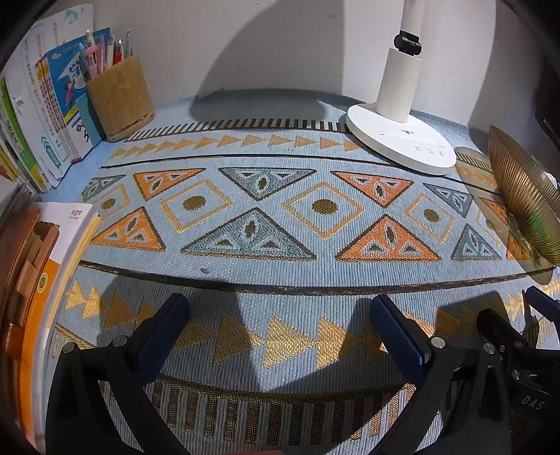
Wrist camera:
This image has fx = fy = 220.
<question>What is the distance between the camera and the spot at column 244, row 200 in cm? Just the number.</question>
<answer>16.1</answer>
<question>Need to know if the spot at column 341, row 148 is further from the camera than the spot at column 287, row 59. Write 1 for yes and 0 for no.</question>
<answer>0</answer>
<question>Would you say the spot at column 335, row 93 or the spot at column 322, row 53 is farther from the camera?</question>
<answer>spot at column 335, row 93</answer>
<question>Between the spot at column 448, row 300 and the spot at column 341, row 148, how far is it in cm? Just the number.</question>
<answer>17.5</answer>
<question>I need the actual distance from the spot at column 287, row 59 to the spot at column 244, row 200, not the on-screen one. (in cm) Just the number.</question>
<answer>25.2</answer>
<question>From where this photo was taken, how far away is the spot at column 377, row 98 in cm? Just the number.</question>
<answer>23.1</answer>
